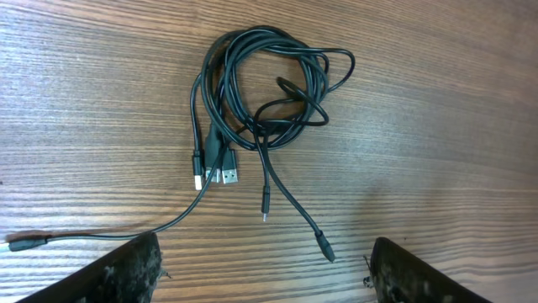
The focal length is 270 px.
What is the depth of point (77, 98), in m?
0.196
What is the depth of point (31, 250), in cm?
20.4
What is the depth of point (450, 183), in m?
0.344
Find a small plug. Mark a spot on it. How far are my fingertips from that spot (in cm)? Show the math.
Where the fingertips would meet: pixel (266, 248), depth ≈ 9.5 cm
Small plug: pixel (229, 167), depth ≈ 23.4 cm
Forward = object depth − fingertip depth = 23.4 − 9.5 = 13.9 cm
Right of the fingertips ≈ -3.4 cm
Down from the fingertips ≈ -2.0 cm
Straight-line distance = √(forward² + right² + down²) = √(13.9² + (-3.4)² + (-2.0)²) = 14.4 cm
